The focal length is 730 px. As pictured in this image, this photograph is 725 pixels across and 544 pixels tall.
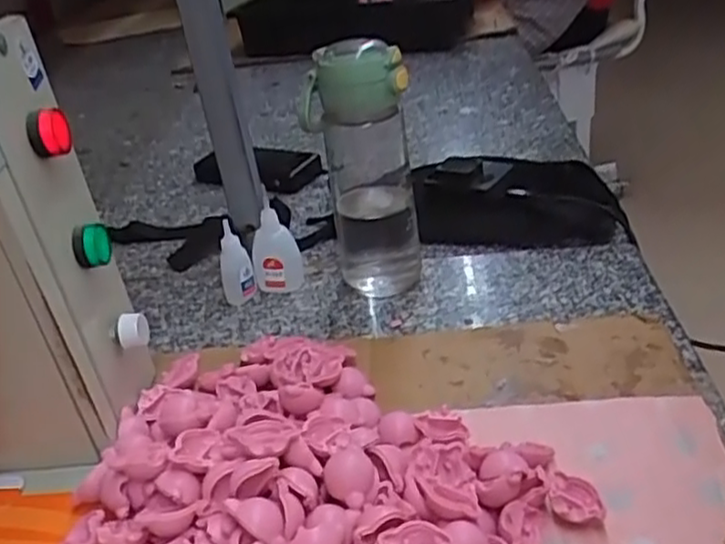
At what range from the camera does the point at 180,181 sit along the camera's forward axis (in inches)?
34.62

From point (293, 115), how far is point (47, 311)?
0.607 meters

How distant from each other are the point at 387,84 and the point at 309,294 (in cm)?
20.6

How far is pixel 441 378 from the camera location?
0.530 metres

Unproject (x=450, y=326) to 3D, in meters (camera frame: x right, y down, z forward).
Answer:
(0.071, 0.044, 0.589)

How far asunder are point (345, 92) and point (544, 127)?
42.9cm

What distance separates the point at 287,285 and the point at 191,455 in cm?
25.7

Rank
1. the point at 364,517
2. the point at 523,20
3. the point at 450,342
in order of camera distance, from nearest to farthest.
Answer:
1. the point at 364,517
2. the point at 450,342
3. the point at 523,20

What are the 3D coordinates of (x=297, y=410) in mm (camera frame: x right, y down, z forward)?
(-40, 86, 451)

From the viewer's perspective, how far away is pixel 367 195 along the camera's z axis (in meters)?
0.622

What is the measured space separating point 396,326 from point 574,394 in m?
0.159

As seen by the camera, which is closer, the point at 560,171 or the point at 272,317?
the point at 272,317

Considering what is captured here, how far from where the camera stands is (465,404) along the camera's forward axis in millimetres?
499

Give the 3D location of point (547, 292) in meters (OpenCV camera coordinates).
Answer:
(0.155, 0.017, 0.607)

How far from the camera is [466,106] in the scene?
0.954 metres

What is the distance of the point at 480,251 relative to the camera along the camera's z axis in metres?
0.676

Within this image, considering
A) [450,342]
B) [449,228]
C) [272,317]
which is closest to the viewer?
[450,342]

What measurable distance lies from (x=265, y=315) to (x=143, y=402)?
143mm

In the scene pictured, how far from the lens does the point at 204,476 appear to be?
0.415 meters

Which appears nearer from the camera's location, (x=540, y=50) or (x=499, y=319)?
(x=499, y=319)

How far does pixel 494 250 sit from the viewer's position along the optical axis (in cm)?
67.4

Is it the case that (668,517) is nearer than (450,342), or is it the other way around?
(668,517)

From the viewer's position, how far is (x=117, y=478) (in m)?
0.411
